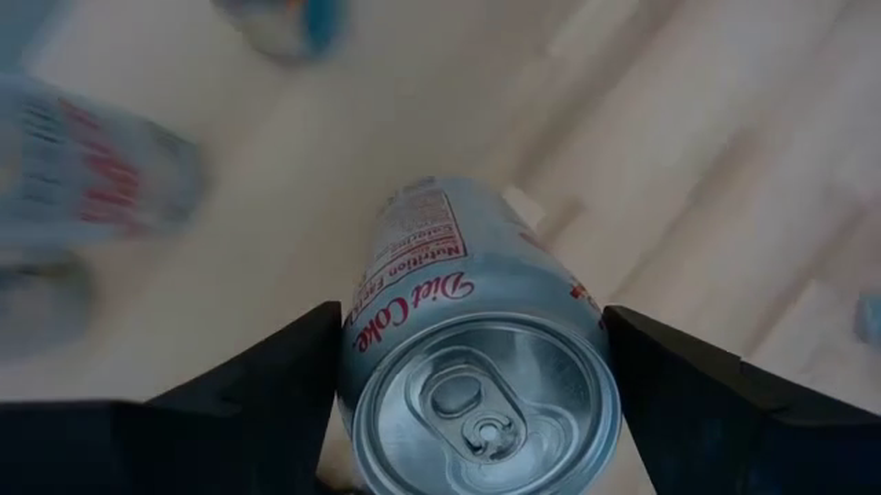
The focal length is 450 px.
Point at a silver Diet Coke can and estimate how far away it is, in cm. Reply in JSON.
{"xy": [482, 406], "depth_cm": 9.2}
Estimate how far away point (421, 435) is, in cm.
9.2
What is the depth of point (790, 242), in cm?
39.9
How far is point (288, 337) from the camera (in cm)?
8.3
